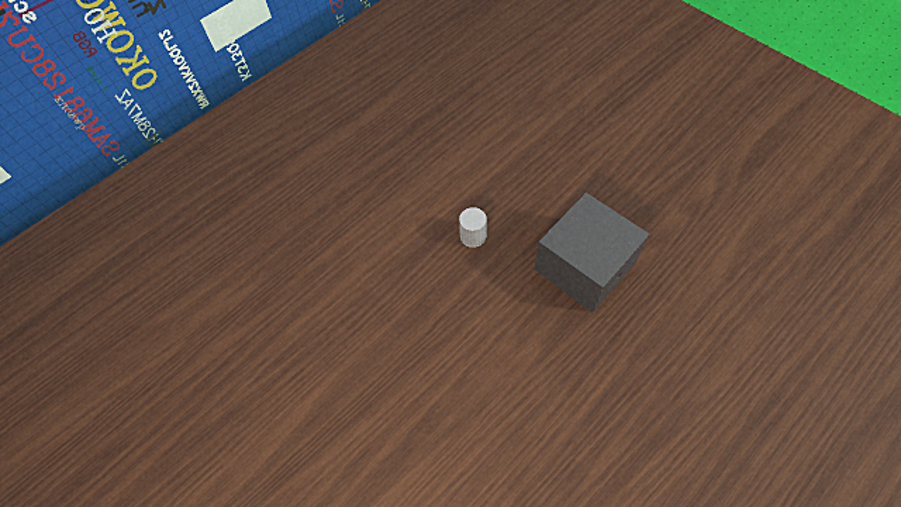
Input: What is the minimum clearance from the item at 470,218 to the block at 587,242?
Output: about 0.049 meters
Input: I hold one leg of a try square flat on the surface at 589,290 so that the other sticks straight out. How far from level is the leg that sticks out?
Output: about 0°
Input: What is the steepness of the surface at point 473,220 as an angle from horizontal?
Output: about 1°
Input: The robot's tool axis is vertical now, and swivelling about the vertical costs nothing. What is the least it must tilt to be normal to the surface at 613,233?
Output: about 0°
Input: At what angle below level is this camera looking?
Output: about 60°
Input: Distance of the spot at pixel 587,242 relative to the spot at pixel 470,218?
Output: about 0.097 meters
